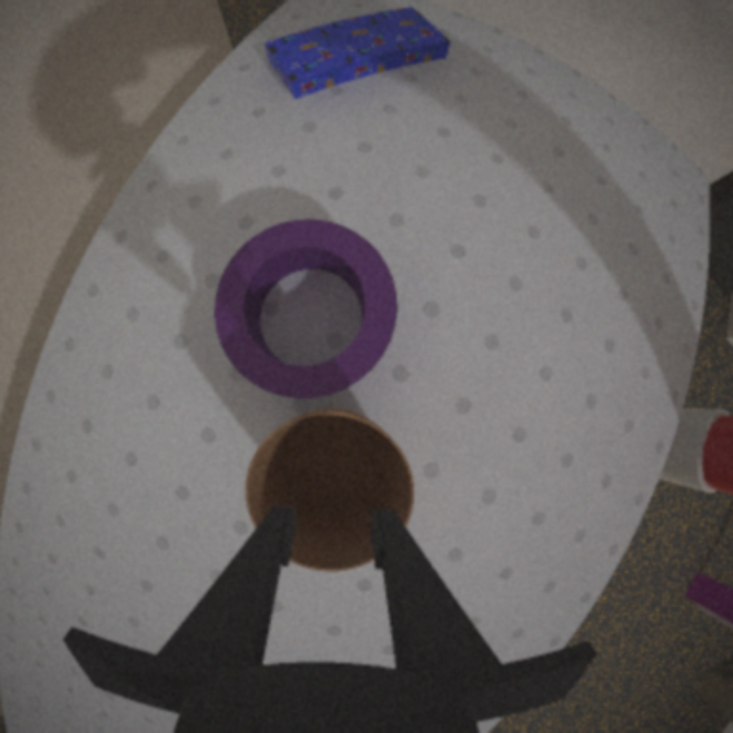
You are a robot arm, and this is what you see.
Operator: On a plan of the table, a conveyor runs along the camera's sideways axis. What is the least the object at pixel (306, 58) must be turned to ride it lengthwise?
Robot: Around 26 deg.
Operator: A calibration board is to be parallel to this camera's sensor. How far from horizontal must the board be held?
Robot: Around 4 deg.
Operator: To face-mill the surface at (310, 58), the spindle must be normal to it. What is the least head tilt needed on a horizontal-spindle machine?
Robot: Around 90 deg.
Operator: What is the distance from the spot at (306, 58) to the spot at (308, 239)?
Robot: Around 21 centimeters.
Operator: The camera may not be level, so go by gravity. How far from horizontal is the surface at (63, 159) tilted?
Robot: Around 90 deg.
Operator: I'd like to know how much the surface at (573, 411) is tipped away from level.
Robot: Around 0 deg.
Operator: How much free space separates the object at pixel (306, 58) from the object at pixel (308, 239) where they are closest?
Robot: Around 16 centimeters.
